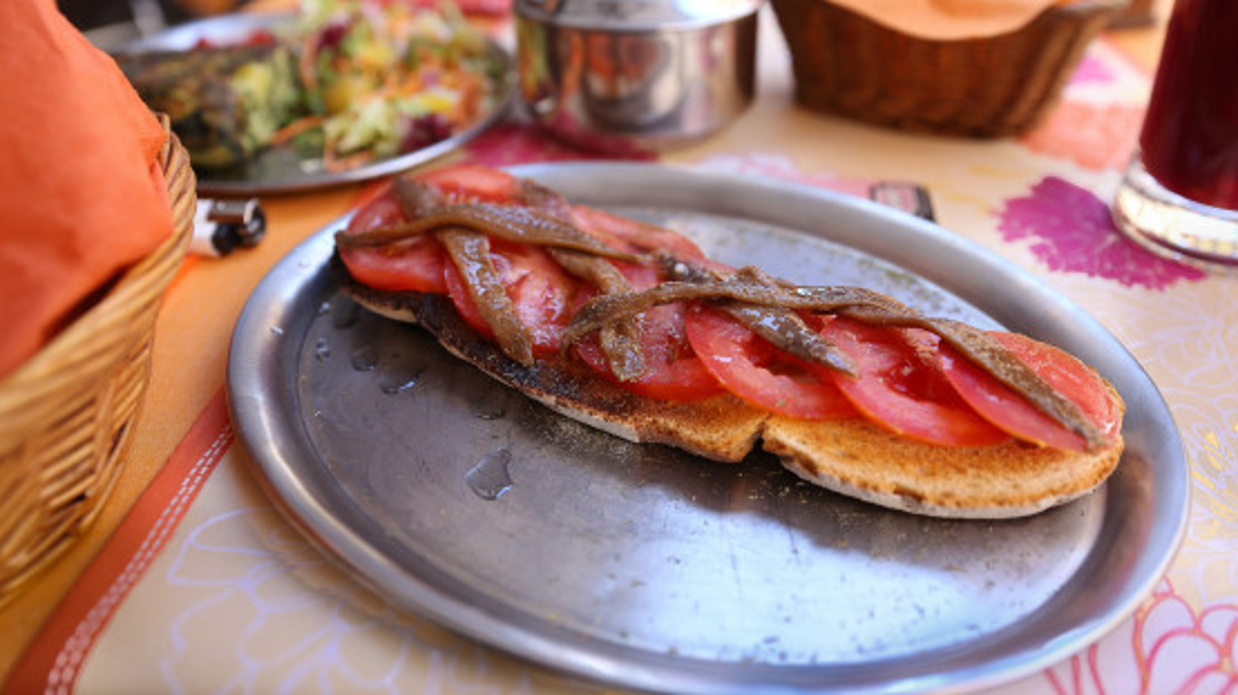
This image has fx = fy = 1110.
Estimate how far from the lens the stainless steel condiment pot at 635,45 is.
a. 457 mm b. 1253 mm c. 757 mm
a. 457 mm
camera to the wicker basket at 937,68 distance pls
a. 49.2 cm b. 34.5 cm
a. 49.2 cm
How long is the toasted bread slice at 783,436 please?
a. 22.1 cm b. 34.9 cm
a. 22.1 cm
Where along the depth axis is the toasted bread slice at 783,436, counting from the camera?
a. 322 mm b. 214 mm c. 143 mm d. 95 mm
a. 322 mm
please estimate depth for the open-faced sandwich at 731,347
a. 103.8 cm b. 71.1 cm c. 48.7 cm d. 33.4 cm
d. 33.4 cm
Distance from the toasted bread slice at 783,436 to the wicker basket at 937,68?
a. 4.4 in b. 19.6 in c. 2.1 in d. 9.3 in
d. 9.3 in
